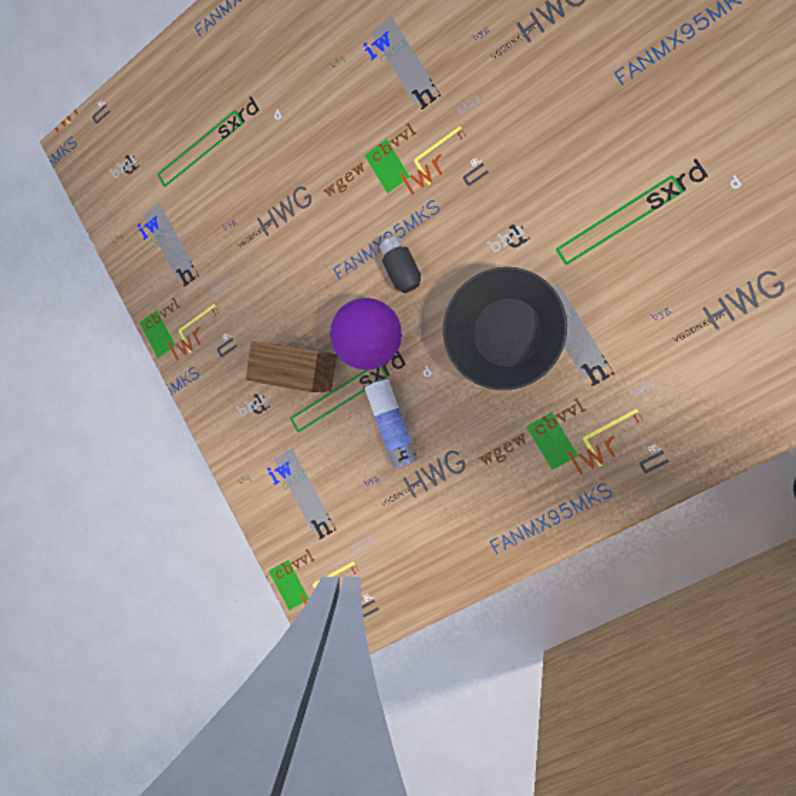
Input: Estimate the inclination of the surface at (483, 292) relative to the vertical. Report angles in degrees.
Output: 26
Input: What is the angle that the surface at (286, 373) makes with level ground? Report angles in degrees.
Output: 0
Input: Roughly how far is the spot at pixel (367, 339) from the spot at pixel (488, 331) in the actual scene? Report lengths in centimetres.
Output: 9.7
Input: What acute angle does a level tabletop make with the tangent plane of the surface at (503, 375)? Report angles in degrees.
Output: 64
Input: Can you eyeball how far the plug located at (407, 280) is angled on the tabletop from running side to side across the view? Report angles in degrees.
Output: 64
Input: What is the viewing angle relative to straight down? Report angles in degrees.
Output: 16
